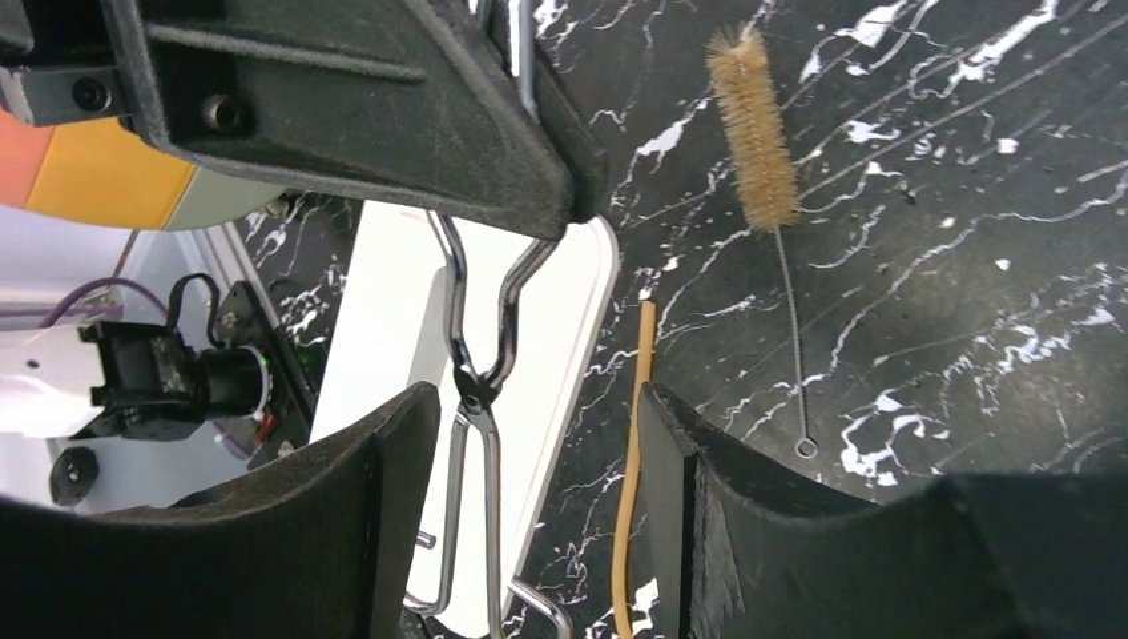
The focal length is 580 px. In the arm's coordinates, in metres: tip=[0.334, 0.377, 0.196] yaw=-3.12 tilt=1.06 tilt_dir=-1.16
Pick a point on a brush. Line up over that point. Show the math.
Brush: at (741, 87)
Where the gripper would land: (736, 376)
Error right in the picture ≈ 0.016 m
Error up in the picture ≈ 0.135 m
Picture right, in the arm's axes = (cos(yaw), sin(yaw)) = (cos(-3.12), sin(-3.12)) = (-1.000, -0.022)
Picture up, in the arm's axes = (-sin(yaw), cos(yaw)) = (0.022, -1.000)
Move = error right · picture right + error up · picture up = 0.016 · (-1.000, -0.022) + 0.135 · (0.022, -1.000) = (-0.013, -0.135) m
Target = tip + move = (0.334, 0.377) + (-0.013, -0.135) = (0.321, 0.242) m
Length of the move = √((-0.013)² + (-0.135)²) = 0.136 m
Lined up before the move (within 0.02 m)? 0.136 ≥ 0.02, so no
